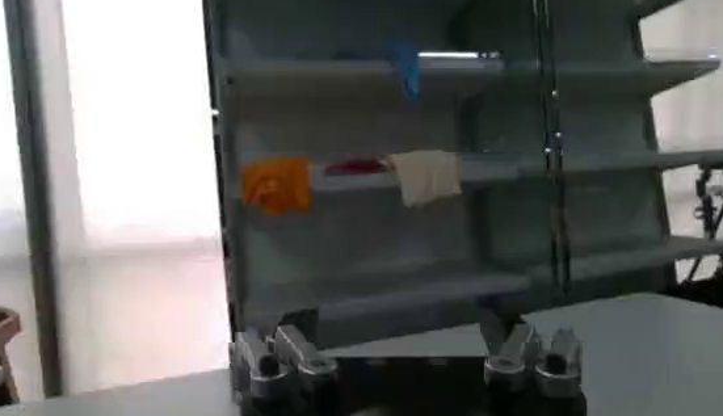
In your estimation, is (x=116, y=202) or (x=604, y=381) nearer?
(x=604, y=381)

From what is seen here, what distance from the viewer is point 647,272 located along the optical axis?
1812 mm

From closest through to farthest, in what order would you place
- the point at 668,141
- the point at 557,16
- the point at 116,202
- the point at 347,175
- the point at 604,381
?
the point at 604,381, the point at 347,175, the point at 557,16, the point at 116,202, the point at 668,141

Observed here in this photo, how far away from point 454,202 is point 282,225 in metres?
0.676

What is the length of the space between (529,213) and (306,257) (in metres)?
0.786

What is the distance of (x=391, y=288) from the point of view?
1.370 metres

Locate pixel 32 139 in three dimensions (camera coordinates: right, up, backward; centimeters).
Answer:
(-119.2, 24.7, -158.8)

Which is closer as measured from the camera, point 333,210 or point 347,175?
point 347,175

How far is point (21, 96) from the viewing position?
1580 millimetres

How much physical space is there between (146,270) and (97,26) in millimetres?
935

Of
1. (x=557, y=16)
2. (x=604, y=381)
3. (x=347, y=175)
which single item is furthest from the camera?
(x=557, y=16)

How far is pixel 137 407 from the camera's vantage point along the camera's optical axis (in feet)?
1.777

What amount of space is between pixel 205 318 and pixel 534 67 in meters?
1.480

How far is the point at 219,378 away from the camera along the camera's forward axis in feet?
1.995

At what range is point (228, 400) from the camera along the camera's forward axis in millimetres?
534

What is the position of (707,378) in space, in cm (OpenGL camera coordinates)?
(39.6, -19.5, -47.9)

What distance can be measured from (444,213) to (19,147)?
5.208ft

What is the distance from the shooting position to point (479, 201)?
66.45 inches

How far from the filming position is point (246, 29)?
5.172ft

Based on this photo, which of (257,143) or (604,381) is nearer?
(604,381)

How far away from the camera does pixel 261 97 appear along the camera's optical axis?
1.465 metres

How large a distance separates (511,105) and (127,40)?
1.435 meters

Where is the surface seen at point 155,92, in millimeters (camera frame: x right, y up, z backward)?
(-790, 443, -1677)
